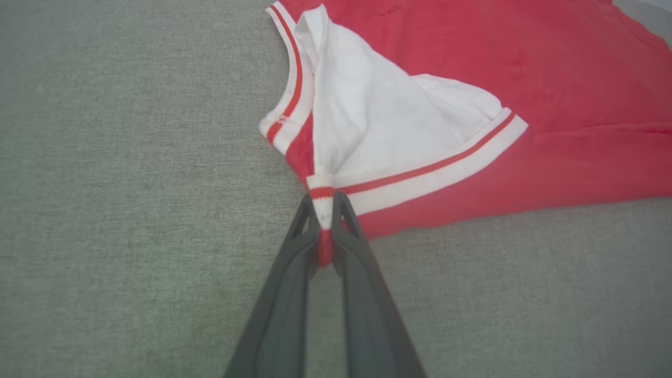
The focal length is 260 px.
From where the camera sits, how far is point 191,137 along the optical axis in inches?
6.06

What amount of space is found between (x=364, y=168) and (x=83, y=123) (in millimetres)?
172

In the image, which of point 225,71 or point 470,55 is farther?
point 470,55

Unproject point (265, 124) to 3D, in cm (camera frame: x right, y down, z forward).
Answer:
(-4.1, -3.2, 15.0)

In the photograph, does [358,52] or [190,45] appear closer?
[358,52]

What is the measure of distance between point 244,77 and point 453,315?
7.76 inches

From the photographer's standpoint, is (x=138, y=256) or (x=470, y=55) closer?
(x=138, y=256)

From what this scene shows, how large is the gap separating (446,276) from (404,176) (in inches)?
2.43

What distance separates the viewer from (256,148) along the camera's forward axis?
15.6 cm

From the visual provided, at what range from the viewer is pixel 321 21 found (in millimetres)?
157

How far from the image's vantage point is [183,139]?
153mm

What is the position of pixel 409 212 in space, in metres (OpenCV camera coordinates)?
(0.041, 0.019, 0.146)

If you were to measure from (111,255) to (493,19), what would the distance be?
1.140ft

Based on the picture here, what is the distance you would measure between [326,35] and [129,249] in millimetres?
158

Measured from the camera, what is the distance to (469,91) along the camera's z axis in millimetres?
174

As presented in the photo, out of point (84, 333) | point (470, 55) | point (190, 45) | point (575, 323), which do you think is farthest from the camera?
point (470, 55)

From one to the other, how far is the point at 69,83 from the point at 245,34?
0.122m

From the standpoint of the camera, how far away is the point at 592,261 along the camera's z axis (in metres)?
0.161

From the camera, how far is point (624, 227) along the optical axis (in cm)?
17.2

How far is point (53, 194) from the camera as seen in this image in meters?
0.132

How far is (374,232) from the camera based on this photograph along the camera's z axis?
0.144 meters

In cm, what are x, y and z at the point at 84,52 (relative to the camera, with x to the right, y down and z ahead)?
(-18.0, -9.1, 17.4)

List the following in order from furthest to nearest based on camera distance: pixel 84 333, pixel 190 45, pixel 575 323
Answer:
pixel 190 45 → pixel 575 323 → pixel 84 333
